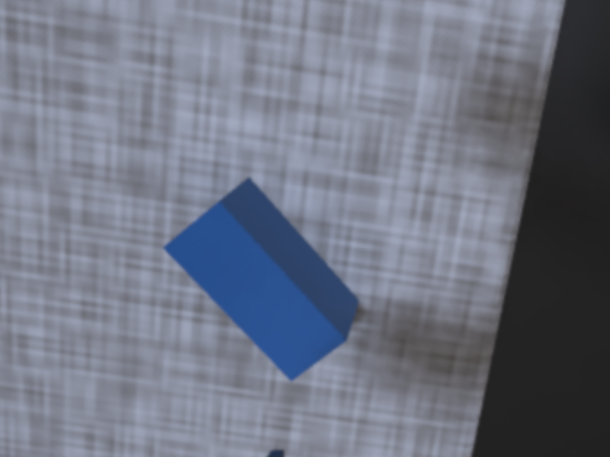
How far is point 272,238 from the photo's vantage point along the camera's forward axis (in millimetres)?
230

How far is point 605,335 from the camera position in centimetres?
111.2

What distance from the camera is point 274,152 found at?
0.244m

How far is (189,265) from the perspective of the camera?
0.226 meters

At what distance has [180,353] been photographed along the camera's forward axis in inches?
10.88

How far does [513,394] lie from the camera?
3.873 ft

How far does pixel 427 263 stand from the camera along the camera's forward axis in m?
0.245
